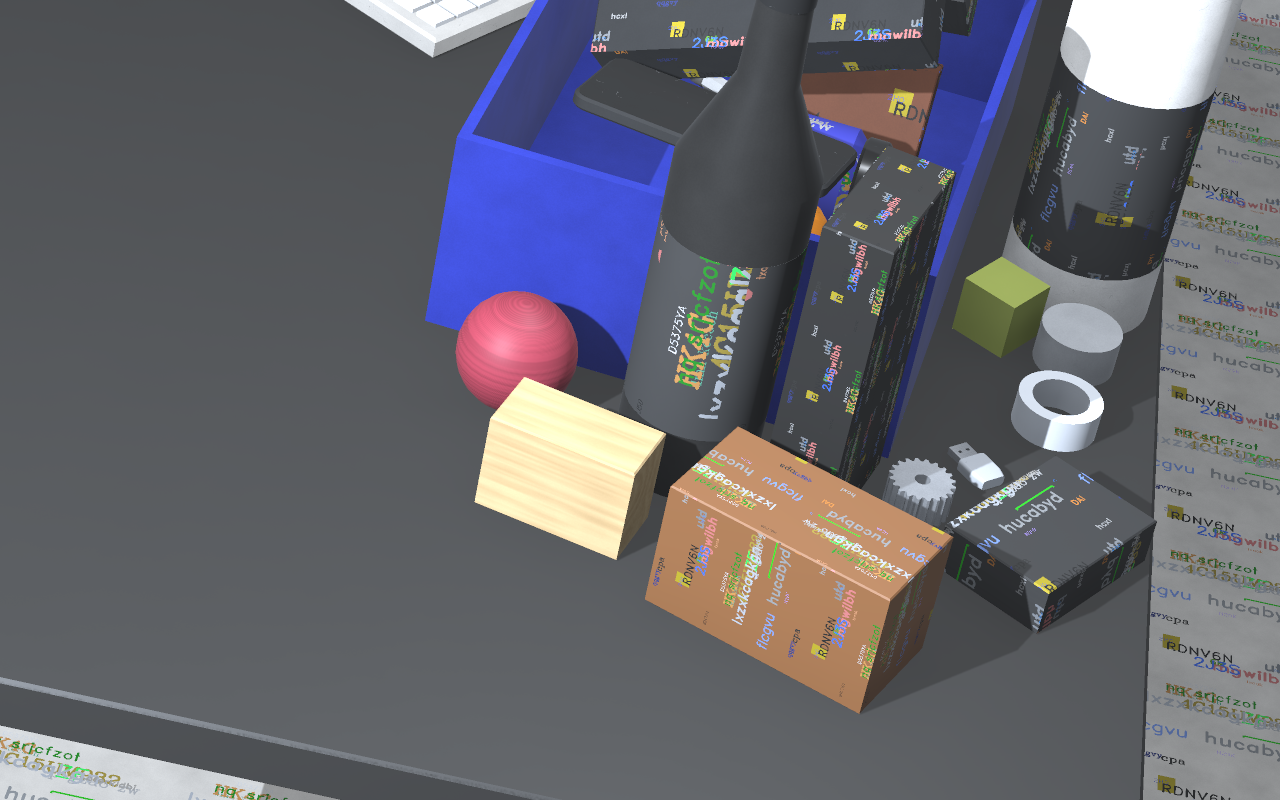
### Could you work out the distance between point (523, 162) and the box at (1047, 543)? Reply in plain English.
Straight line: 0.34 m.

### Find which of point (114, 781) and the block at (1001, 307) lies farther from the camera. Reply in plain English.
That would be point (114, 781).

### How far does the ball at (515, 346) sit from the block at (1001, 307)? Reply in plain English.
About 0.30 m.

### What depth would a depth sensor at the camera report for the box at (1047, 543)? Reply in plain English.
Around 2.04 m.

